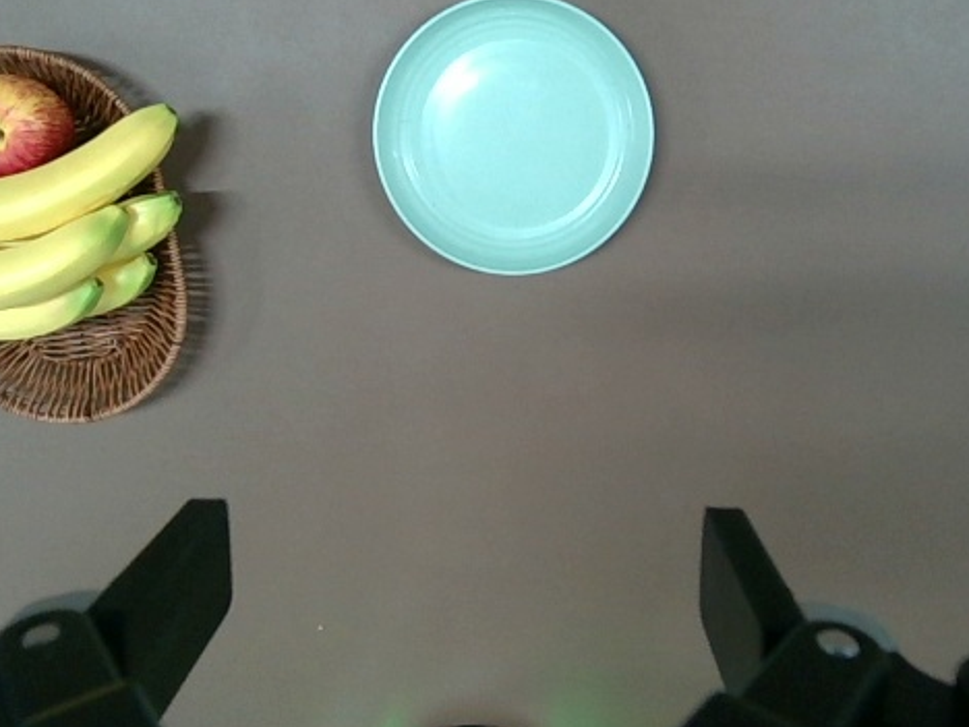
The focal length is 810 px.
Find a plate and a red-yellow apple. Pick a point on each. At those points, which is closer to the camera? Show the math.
Plate: at (514, 117), depth ≈ 58.2 cm
Red-yellow apple: at (7, 125), depth ≈ 52.6 cm
Comparison: 52.6 < 58.2
Closer to the camera: red-yellow apple
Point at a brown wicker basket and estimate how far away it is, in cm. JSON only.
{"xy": [94, 369], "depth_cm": 62.1}
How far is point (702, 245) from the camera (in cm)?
60.4
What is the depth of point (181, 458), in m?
0.648
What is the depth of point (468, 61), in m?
0.573
